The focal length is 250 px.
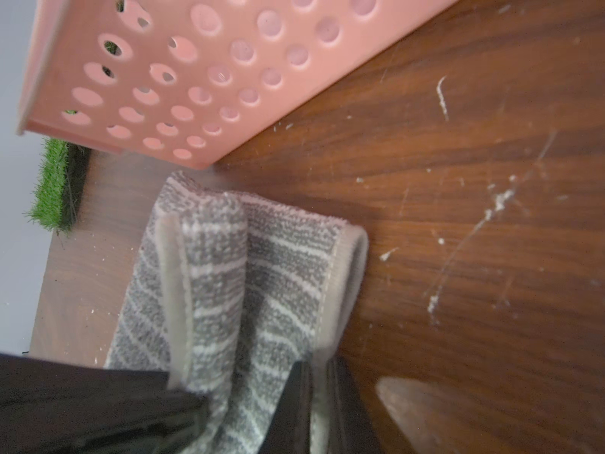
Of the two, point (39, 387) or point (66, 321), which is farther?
point (66, 321)

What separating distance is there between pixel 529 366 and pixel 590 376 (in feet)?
0.04

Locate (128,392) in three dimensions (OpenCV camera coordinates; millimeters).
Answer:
(-52, 46, 76)

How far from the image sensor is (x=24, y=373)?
68 mm

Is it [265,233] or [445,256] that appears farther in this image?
[265,233]

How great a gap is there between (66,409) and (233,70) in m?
0.11

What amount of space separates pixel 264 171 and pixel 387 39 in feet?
0.26

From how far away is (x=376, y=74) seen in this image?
4.19 inches

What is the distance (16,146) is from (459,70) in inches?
29.58

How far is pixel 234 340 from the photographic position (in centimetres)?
9.5

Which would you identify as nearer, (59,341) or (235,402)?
(235,402)

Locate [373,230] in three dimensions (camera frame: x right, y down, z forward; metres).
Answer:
(0.028, 0.001, 0.099)

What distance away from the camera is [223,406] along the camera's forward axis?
0.10 meters

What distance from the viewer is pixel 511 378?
0.227ft

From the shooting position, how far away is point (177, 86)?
0.11 metres

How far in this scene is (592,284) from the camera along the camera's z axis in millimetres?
62

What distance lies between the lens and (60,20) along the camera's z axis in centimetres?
7.9

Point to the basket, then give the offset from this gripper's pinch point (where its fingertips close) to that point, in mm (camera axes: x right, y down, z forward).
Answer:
(189, 70), offset (-47, -109, 6)
